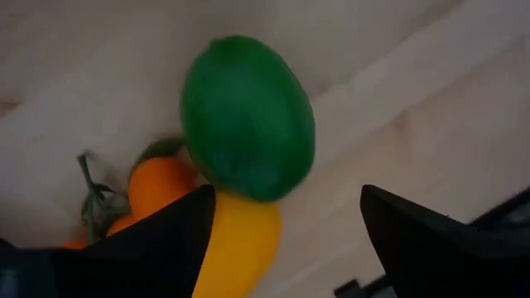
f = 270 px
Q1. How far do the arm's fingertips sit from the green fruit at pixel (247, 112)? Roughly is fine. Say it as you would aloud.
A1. Four centimetres.

